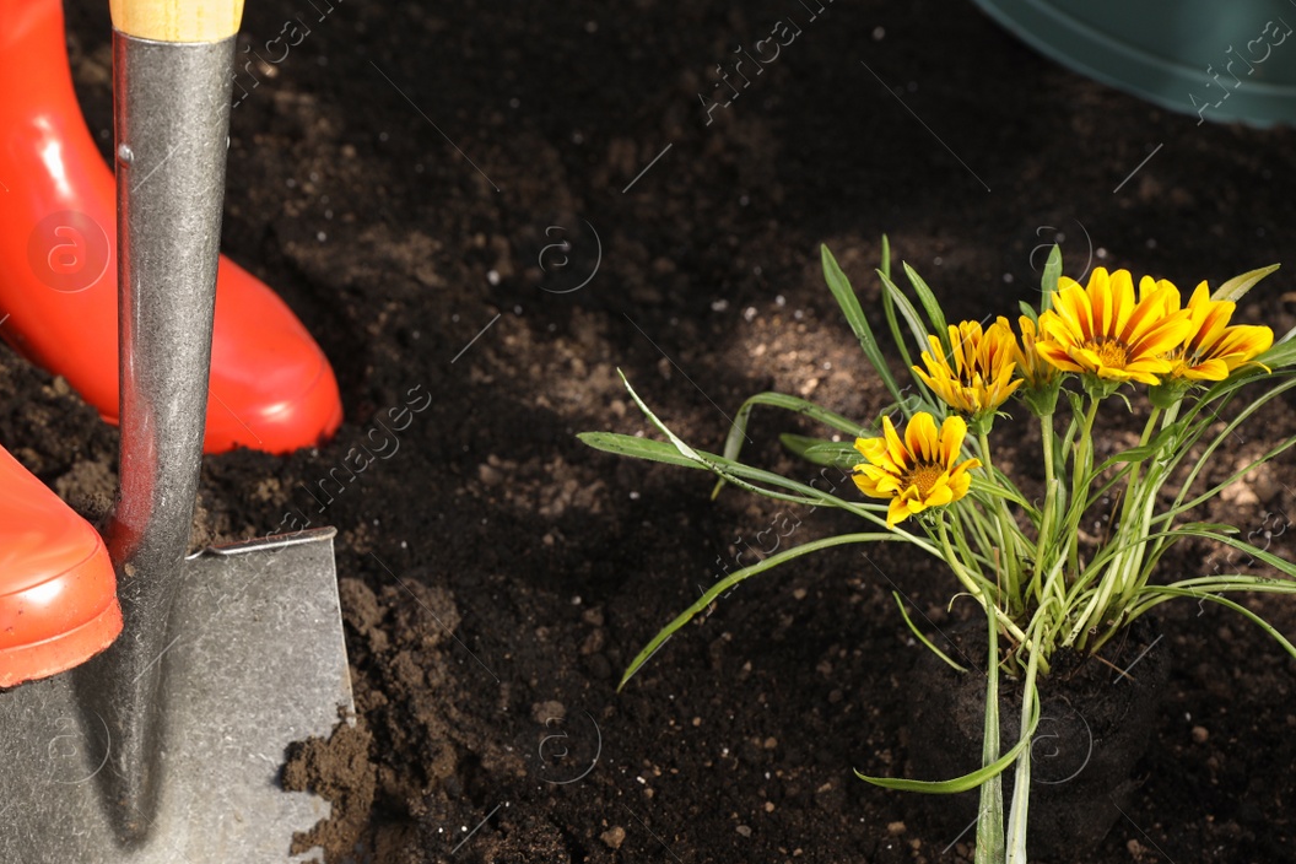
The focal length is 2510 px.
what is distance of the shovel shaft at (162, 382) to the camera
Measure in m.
0.929 metres
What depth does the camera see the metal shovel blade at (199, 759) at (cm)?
108.4 centimetres
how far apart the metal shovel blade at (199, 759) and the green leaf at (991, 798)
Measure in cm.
33.8 centimetres
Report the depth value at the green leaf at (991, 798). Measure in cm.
92.8 centimetres
